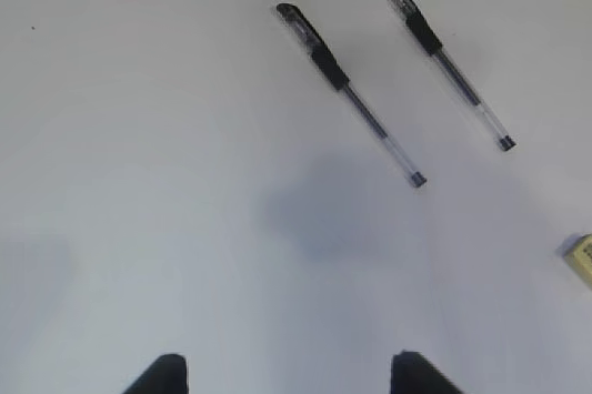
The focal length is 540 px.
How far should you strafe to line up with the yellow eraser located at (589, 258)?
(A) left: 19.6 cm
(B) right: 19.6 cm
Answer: (B)
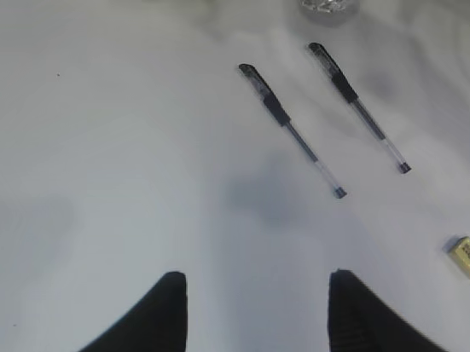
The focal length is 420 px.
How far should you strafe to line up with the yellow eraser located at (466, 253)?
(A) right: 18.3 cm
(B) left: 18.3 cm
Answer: (A)
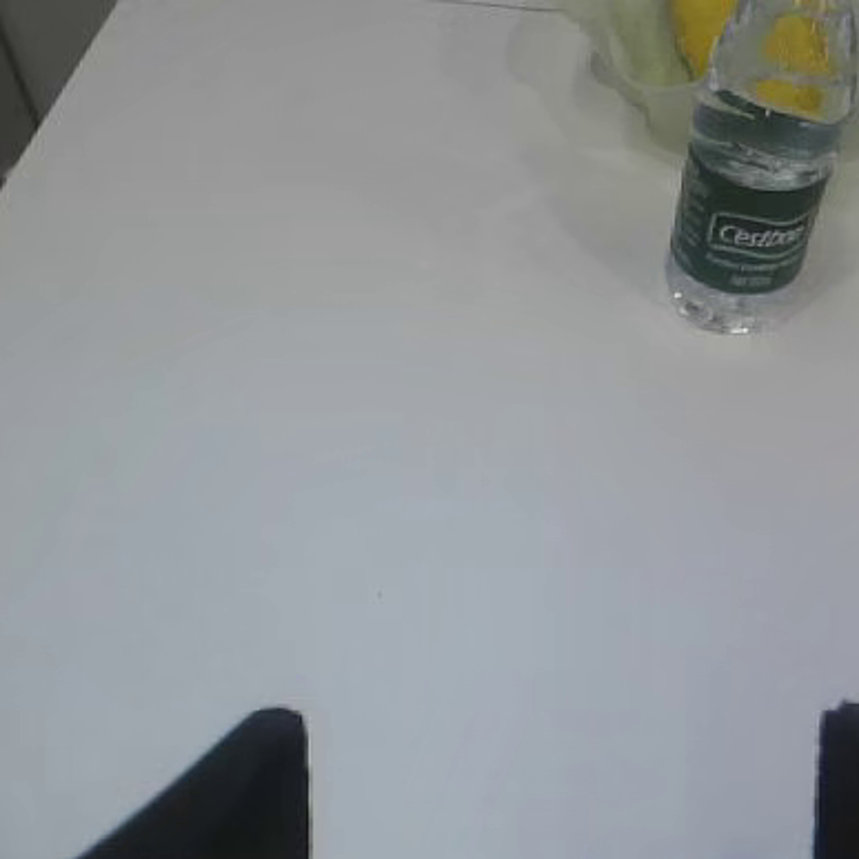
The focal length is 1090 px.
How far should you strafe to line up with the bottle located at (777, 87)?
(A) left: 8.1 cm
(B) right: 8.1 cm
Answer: (B)
